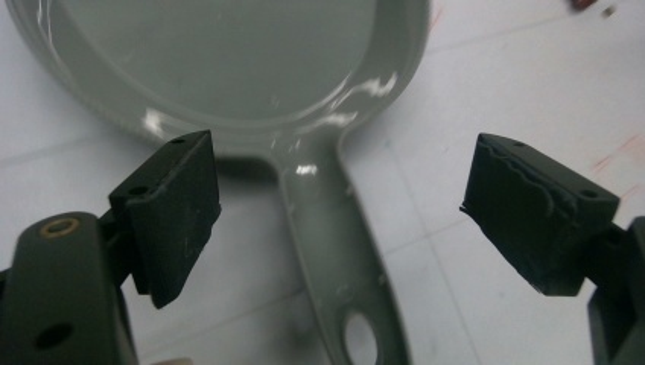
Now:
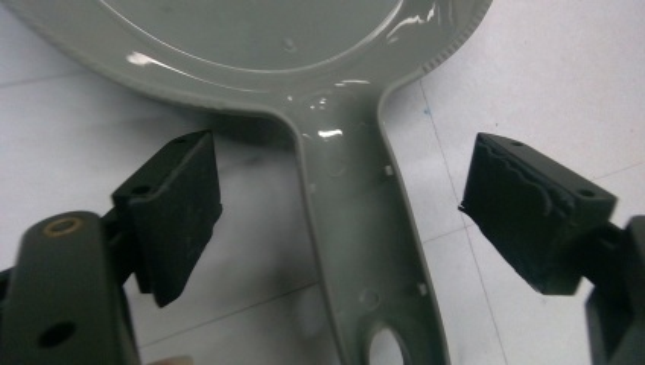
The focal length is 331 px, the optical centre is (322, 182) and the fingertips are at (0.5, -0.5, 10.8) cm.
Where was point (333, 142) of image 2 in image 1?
[308, 173]
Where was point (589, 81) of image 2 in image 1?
[522, 109]
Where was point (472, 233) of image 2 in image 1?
[434, 241]
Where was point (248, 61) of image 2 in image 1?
[240, 116]
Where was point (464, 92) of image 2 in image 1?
[417, 126]
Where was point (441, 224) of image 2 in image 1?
[407, 234]
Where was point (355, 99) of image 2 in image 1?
[325, 138]
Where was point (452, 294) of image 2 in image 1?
[421, 293]
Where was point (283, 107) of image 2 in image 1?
[269, 149]
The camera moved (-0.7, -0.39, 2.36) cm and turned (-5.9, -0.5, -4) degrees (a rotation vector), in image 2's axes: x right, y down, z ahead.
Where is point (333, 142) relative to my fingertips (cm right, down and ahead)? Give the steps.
In image 1: (308, 173)
Lens distortion: small
With the camera's turn undone = (308, 173) rotated by (5.9, 0.5, 4) degrees = (313, 138)
Disparity in x = 313 - 333 = -20 px
Pixels from centre = 313 - 322 = -9 px
Depth = (focal length * move right - pixels from centre * move ahead) / disparity = (331 * (-0.7) - (-9) * 2.36) / (-20) = (-231.7 - (-21.24)) / (-20) = -210.46 / (-20) = 10.5 cm
Right of the camera = (x - centre x) * depth / focal length = (333 - 322) * 10.5 / 331 = 0.3 cm
Down from the camera = (y - centre y) * depth / focal length = (142 - 182) * 10.5 / 331 = -1.3 cm
Offset = (right, down, depth) - fingertips = (0.3, -1.3, 10.5) - (0.5, -0.5, 10.8) = (-0.2, -0.8, -0.3) cm
Between the fingers? yes
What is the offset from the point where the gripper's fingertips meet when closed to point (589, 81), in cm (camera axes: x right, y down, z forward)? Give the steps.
In image 1: (522, 109)
Lens distortion: small
With the camera's turn undone = (522, 109) rotated by (5.9, 0.5, 4) degrees = (537, 87)
Disparity in x = 537 - 589 = -52 px
Pixels from centre = 537 - 322 = 215 px
Depth = (focal length * move right - pixels from centre * move ahead) / disparity = (331 * (-0.7) - 215 * 2.36) / (-52) = (-231.7 - 507.4) / (-52) = -739.1 / (-52) = 14.2 cm
Right of the camera ≈ 11.6 cm
Down from the camera ≈ -4.4 cm
Offset = (right, down, depth) - fingertips = (11.6, -4.4, 14.2) - (0.5, -0.5, 10.8) = (11.1, -3.9, 3.4) cm
Between the fingers? no
